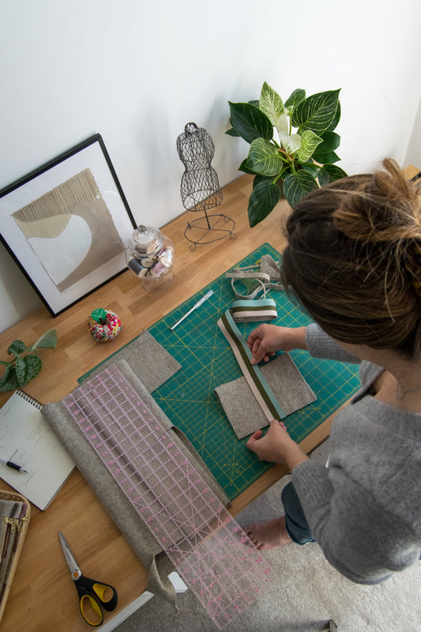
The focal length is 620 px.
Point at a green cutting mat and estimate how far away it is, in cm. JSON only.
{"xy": [222, 369], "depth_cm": 172.3}
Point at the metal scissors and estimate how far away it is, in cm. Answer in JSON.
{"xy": [89, 590], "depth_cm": 148.2}
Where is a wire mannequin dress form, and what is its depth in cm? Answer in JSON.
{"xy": [201, 187], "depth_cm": 192.5}
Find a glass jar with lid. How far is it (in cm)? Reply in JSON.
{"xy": [151, 257], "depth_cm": 178.9}
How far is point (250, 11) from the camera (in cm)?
165.3
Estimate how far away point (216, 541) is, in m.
1.516
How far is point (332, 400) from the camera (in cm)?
166.8
